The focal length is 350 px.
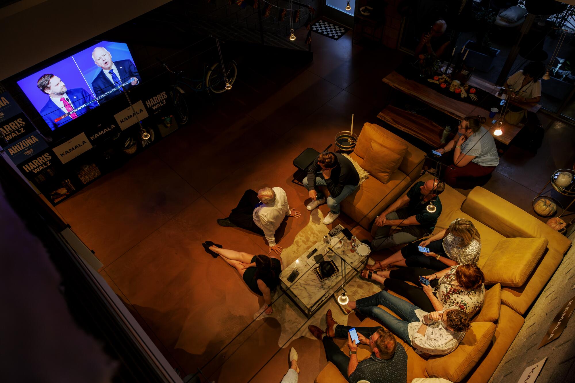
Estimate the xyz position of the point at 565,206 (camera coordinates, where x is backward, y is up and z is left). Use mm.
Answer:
(-5000, -219, -4010)

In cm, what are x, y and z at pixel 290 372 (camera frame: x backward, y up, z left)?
(-363, -190, -3)

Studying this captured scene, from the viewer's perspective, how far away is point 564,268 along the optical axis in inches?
135

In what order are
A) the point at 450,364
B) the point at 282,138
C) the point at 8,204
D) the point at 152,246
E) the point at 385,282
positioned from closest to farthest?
the point at 8,204 → the point at 450,364 → the point at 385,282 → the point at 152,246 → the point at 282,138

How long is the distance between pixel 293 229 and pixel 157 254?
1.94m

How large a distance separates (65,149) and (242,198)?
2.58m

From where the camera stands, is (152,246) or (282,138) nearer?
(152,246)

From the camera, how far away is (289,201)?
5.29 m

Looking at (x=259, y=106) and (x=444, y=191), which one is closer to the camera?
(x=444, y=191)

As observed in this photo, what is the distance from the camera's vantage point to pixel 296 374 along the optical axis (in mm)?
3635

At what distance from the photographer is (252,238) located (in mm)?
4930

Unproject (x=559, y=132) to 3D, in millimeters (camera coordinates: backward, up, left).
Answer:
(-5863, 990, -4595)

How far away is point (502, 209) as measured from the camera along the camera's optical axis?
13.9 ft

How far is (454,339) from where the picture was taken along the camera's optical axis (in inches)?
122

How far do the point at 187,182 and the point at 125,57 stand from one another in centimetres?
212

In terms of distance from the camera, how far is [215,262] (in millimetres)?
4738

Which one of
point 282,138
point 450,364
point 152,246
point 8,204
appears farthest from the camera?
point 282,138

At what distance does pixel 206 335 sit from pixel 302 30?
258 inches

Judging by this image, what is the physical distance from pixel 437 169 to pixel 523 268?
1.64 meters

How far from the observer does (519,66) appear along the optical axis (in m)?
6.11

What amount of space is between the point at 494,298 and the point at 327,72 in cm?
522

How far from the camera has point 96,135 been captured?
5.16 metres
